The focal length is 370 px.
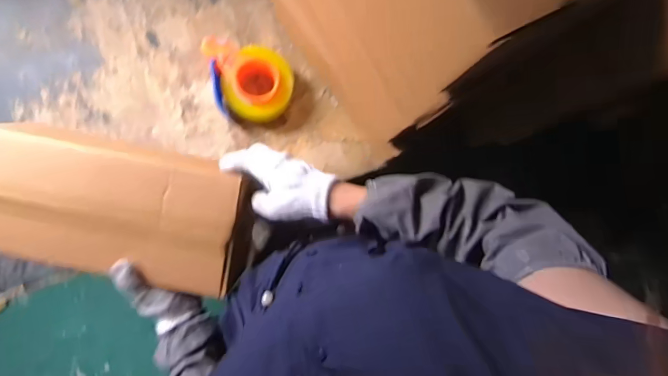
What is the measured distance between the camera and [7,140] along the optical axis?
0.46 m

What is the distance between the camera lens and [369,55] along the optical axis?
0.51 meters

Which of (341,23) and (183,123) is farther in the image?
(183,123)

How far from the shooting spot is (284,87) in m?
0.68

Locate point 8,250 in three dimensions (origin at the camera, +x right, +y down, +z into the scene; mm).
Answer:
(-446, 85, 509)

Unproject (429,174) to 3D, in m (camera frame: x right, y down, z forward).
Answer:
(0.120, -0.017, 0.471)

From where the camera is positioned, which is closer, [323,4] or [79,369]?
[323,4]

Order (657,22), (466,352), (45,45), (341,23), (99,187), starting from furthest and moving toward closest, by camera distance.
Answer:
(45,45), (341,23), (99,187), (657,22), (466,352)

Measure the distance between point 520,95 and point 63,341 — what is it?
166.5 centimetres

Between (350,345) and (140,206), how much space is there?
35.2cm

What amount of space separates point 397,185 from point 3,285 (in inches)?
28.74

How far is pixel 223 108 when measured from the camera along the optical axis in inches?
26.82

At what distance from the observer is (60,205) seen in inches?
19.12

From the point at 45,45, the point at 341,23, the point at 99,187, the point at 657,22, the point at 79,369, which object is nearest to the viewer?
the point at 657,22

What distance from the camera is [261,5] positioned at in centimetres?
73.1

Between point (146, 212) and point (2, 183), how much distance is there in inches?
7.37

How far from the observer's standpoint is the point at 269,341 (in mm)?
305

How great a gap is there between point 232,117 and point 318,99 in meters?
0.17

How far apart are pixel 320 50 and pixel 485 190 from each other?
360mm

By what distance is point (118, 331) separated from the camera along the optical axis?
1393 mm

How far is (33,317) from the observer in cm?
137.6

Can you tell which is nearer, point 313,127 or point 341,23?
point 341,23

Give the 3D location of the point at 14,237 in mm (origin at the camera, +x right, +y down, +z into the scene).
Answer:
(-433, 67, 505)
